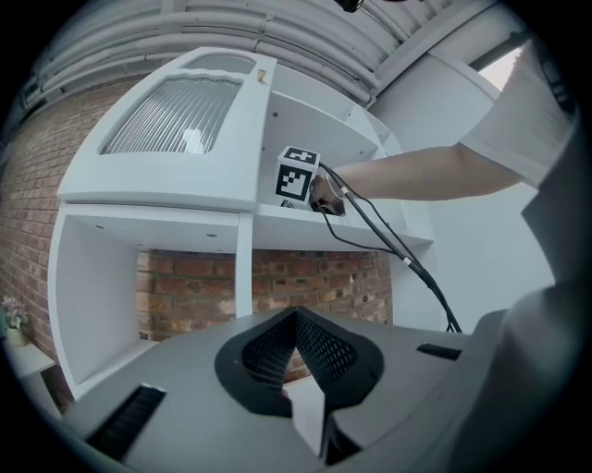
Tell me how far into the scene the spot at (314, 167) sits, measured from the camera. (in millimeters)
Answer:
Estimated at 194 millimeters.
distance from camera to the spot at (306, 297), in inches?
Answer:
The depth is 19.4 inches.
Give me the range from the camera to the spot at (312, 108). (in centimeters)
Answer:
I'd say 28.5 centimeters.
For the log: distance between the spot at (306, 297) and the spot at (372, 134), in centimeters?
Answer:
Roughly 68.1 centimeters.
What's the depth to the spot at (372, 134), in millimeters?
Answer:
It's roughly 432 millimeters from the lens.
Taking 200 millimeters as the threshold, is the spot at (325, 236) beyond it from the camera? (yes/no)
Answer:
yes
